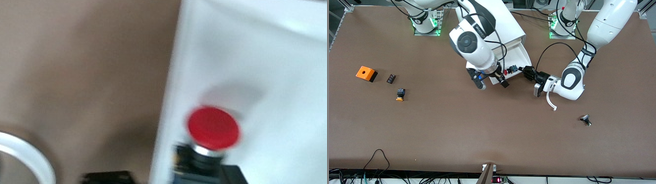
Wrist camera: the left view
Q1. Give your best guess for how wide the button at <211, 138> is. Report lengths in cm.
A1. 4cm

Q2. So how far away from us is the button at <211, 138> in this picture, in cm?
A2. 26cm

